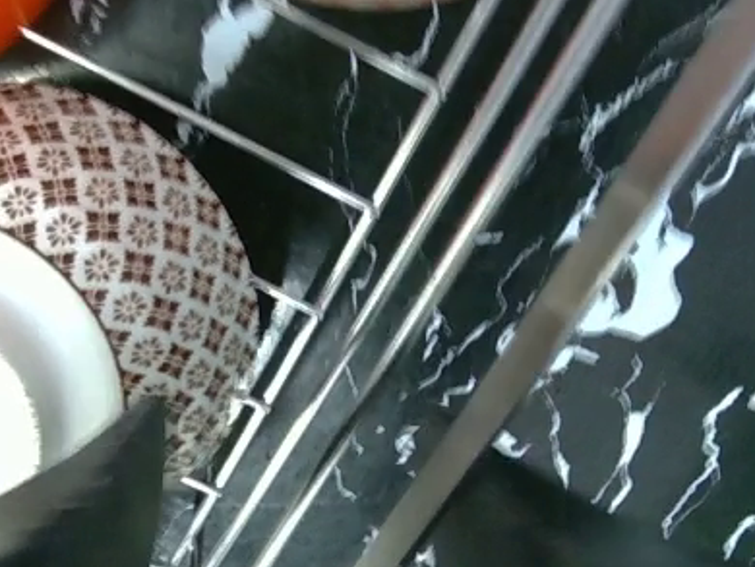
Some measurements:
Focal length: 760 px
Query: What's the approach distance from the fingertips to the brown patterned bowl seen at (43, 163)? (in cm) No need to be exact. Tell me briefly.
Result: 3cm from the fingertips.
Query: tool tip to the dish rack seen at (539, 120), distance please
(in cm) No need to be exact. Tell me briefly.
Result: 10cm, roughly.
Query: Does the end effector need a leftward or rightward shift to align with the brown patterned bowl seen at (43, 163)? Tell me briefly.
Result: Going by the photo, left.
